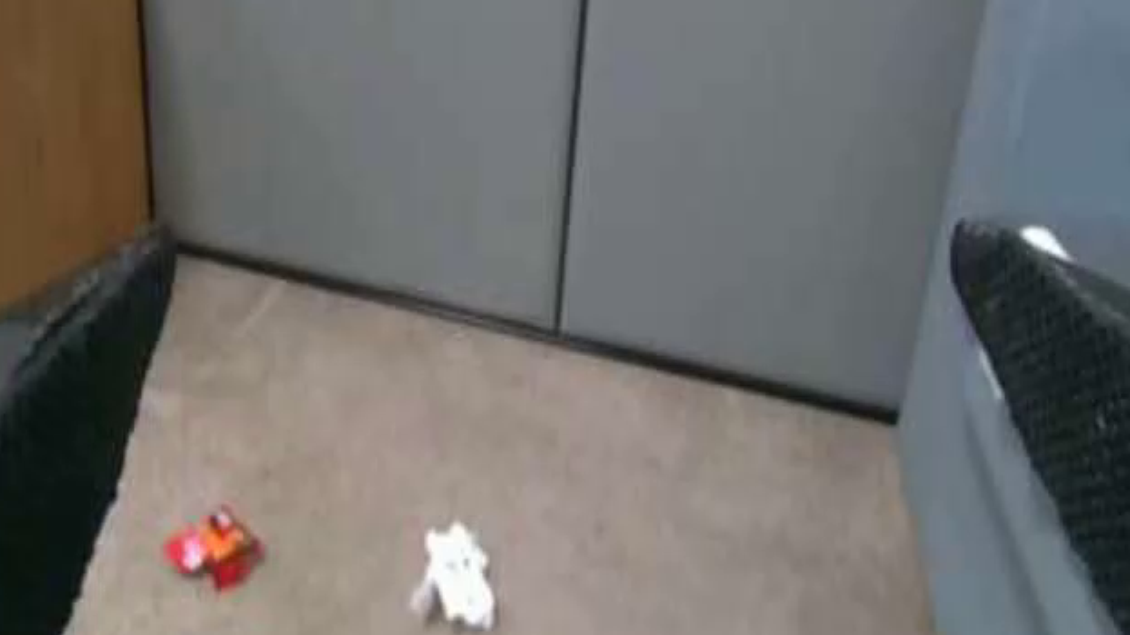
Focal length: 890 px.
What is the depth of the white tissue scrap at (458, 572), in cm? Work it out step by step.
Actual size: about 7.1 cm
Edges: (450, 620), (467, 529)
Apparent size = sqrt((467 - 450)^2 + (620 - 529)^2) = 93 px
Distance = focal length * actual size / apparent size = 890 * 7.1 / 93 = 67.9 cm
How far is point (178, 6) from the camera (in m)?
1.09
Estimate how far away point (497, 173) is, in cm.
102.5
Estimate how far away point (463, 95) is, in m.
1.01
